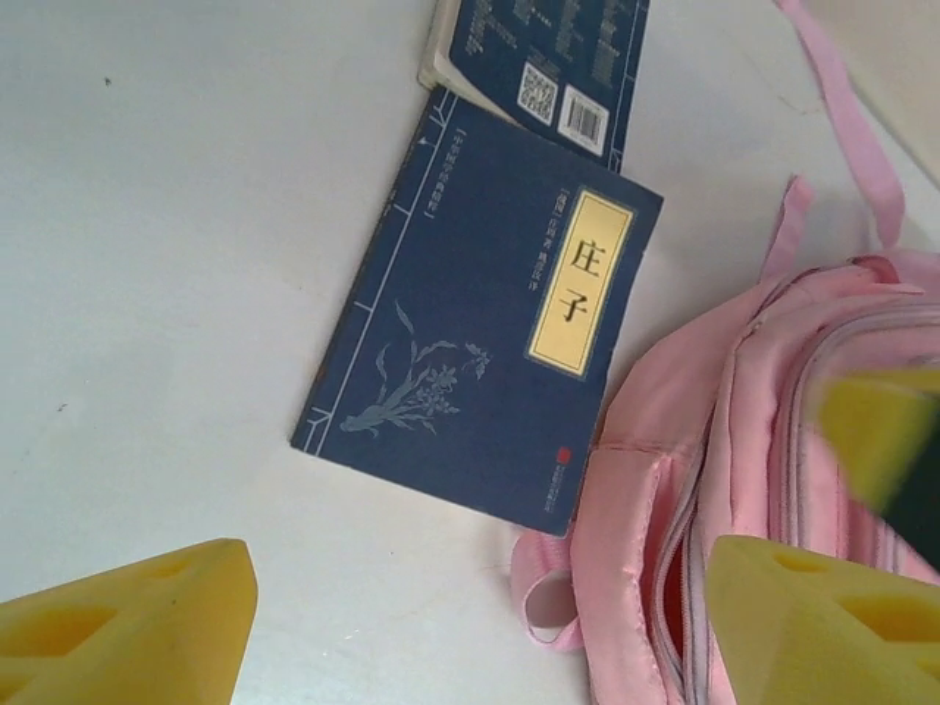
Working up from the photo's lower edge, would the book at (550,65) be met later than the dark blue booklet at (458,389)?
Yes
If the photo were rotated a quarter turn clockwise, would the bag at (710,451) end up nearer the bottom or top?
Bottom
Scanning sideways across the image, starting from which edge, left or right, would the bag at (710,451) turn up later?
Left
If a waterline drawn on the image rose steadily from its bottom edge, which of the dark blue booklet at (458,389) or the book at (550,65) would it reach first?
The dark blue booklet
